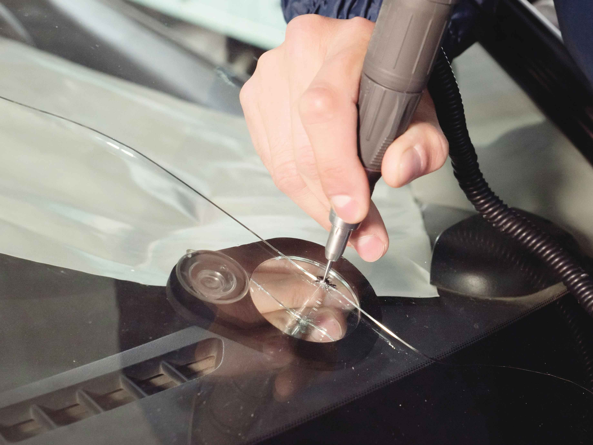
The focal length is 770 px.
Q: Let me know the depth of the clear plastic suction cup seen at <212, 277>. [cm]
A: I'd say 34.7 cm.
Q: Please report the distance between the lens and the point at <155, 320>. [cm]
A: It's 31.8 cm away.
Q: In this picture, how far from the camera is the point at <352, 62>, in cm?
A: About 33.6 cm from the camera.
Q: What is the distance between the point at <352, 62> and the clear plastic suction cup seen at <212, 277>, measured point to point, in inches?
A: It comes to 4.5 in.
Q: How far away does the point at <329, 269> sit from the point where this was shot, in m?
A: Its depth is about 0.364 m.
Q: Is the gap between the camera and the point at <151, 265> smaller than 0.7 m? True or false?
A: True
